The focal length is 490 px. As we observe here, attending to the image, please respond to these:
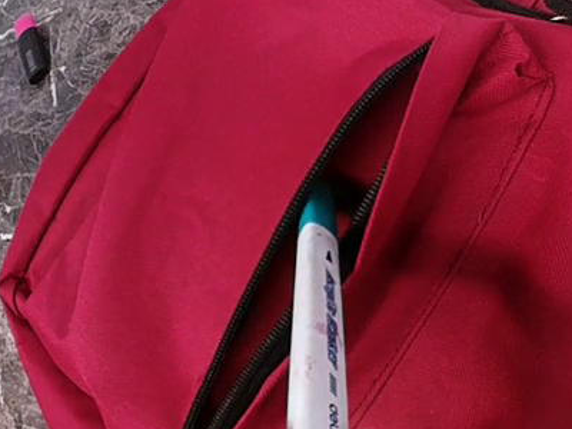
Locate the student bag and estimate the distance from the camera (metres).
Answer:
(556, 289), 0.135 metres

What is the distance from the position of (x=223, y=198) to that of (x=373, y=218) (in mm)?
72

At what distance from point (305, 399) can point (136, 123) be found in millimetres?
160

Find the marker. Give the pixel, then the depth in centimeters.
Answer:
(318, 346), 10.6 centimeters

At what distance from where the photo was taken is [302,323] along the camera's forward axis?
4.48 inches

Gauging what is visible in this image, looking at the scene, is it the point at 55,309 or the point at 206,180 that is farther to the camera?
the point at 55,309

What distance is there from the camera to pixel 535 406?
0.126 m

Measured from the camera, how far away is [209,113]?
20.2 centimetres

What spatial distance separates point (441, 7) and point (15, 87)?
446mm

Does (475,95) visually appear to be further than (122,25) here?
No

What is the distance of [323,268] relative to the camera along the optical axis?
0.130 meters

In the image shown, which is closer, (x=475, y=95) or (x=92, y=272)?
(x=475, y=95)

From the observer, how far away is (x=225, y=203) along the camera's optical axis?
19.4 centimetres

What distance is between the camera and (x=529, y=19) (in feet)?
0.540

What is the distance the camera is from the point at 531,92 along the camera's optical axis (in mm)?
151

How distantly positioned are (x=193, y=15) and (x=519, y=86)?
5.90 inches

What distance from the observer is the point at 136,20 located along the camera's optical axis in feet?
1.290

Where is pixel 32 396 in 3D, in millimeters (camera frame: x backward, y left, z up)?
(-325, 196, -139)

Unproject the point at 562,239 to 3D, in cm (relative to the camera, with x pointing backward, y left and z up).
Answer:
(-13.9, -8.8, -0.8)
